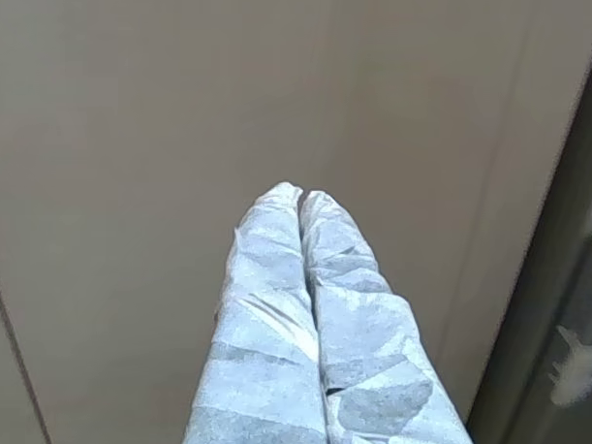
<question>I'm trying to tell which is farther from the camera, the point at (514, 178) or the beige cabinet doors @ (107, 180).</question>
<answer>The point at (514, 178)</answer>
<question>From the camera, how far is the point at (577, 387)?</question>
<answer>618 mm</answer>
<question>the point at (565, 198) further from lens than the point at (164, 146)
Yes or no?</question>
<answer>Yes</answer>
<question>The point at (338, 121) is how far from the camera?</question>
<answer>449 mm</answer>
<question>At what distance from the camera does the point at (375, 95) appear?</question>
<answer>444 mm</answer>
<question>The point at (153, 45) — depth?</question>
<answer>383 mm</answer>
